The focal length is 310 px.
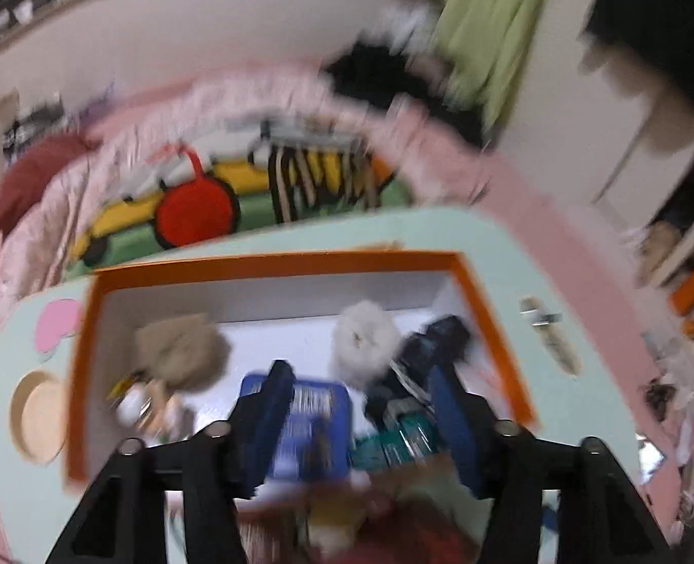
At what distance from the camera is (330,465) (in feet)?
0.49

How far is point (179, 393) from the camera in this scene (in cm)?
17.1

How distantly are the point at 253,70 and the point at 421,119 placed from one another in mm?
769

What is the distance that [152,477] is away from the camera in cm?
5.8

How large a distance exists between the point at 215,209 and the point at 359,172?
0.15 metres

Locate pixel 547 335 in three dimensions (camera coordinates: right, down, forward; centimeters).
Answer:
(19.5, 5.2, 25.7)

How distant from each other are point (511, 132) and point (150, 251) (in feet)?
3.73

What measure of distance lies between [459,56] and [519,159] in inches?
16.91

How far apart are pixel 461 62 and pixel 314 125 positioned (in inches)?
35.50

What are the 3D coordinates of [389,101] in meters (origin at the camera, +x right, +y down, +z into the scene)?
(0.123, -0.543, 0.826)

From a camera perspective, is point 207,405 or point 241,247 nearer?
point 207,405

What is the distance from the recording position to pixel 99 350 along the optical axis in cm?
13.1

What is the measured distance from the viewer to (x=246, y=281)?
18.6 cm

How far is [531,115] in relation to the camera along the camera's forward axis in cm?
81.3

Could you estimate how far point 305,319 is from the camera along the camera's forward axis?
0.738 ft

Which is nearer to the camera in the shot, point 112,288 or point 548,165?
point 112,288

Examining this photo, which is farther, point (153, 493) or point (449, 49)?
point (449, 49)

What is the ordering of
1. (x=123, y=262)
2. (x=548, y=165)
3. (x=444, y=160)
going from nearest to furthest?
(x=123, y=262)
(x=444, y=160)
(x=548, y=165)

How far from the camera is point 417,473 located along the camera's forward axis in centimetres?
15.3

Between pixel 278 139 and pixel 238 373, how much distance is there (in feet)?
0.74

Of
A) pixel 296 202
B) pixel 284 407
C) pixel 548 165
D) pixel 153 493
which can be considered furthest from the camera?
pixel 548 165

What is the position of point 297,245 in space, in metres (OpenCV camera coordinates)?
(-0.043, -0.031, 0.270)

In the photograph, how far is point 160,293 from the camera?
17.0 cm
